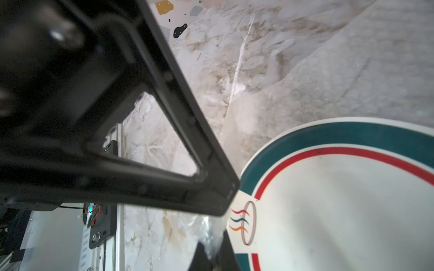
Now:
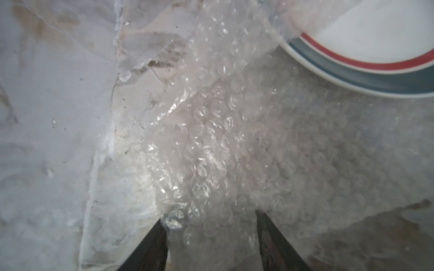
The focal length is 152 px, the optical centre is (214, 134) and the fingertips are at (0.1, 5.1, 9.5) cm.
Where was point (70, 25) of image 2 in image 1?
[182, 237]
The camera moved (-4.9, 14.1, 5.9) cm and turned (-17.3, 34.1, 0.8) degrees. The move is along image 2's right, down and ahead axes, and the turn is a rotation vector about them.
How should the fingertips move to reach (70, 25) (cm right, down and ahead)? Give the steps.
Same point in image 1: (182, 237)
Lens distortion: small, but non-square pixels can throw off triangulation
Depth ≈ 10.9 cm
Right of the camera ≈ -10.3 cm
Down from the camera ≈ -7.3 cm
From the fingertips = (right, down, depth) − fingertips = (-10.3, -7.3, 10.9) − (0.1, 5.1, 9.5) = (-10.4, -12.4, 1.4) cm
Would closing now pinch that exact spot? no
